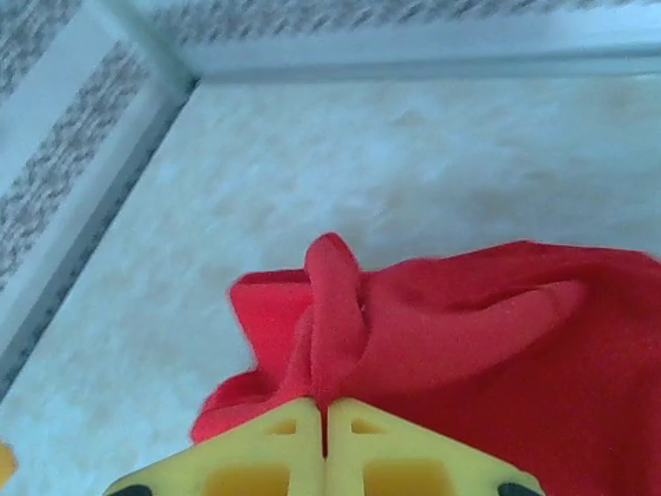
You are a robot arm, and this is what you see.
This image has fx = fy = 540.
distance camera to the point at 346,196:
54 centimetres
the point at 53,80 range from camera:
67 centimetres
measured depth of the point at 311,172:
58 centimetres
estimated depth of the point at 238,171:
63 centimetres
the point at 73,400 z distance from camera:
57 centimetres
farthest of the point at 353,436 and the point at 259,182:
the point at 259,182
